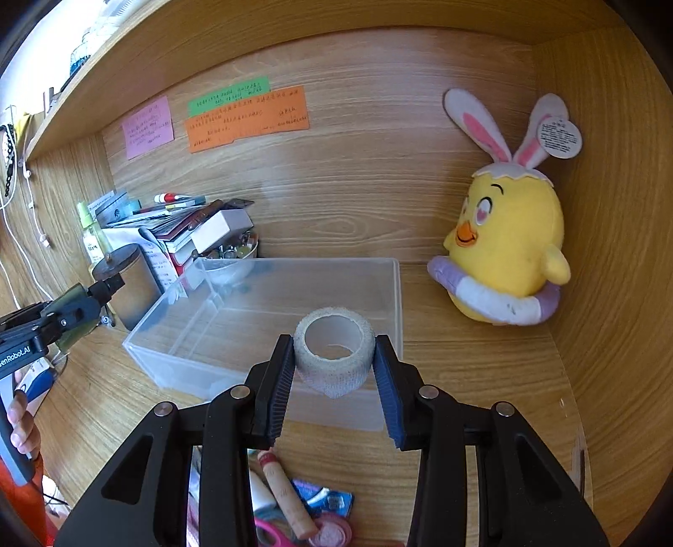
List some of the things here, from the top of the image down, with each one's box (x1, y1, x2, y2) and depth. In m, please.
1. orange paper note: [185, 86, 309, 153]; 0.294 m
2. yellow plush toy: [428, 89, 570, 325]; 0.197 m
3. purple paper note: [122, 96, 174, 159]; 0.324 m
4. white box: [192, 209, 253, 253]; 0.335 m
5. brown cylindrical container: [92, 244, 161, 330]; 0.302 m
6. clear plastic box: [123, 258, 403, 431]; 0.301 m

